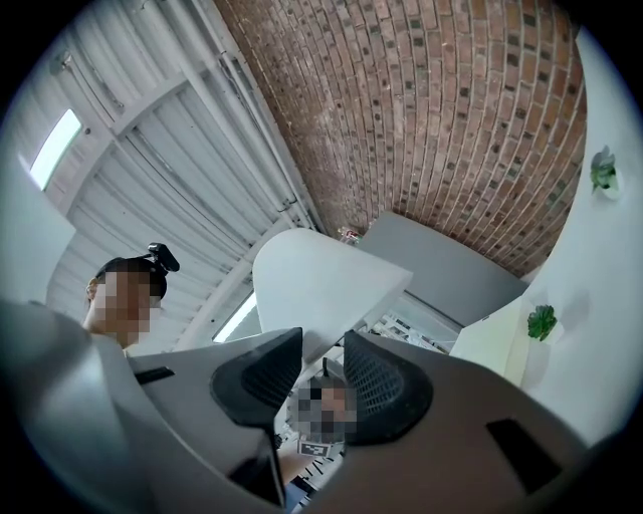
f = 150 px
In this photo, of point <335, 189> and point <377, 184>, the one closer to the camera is point <377, 184>.
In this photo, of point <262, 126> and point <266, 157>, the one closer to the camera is point <262, 126>.
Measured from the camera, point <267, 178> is 4.7 feet away.
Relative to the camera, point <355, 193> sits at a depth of 4.3 feet.
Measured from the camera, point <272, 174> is 4.6 feet away.
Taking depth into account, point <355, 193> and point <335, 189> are 0.8 feet apart.
